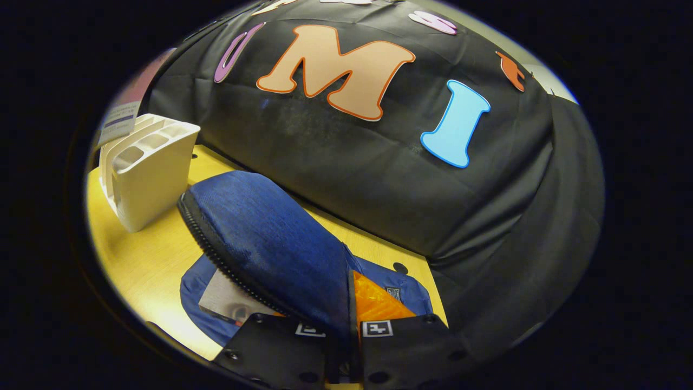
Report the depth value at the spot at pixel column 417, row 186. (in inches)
The depth is 17.5 inches.
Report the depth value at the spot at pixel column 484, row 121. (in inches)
The depth is 13.5 inches.
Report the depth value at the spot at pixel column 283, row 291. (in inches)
The depth is 2.9 inches.
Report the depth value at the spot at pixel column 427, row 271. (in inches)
The depth is 19.1 inches.
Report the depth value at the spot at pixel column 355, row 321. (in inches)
The depth is 3.1 inches.
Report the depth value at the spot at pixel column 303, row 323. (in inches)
The depth is 2.6 inches.
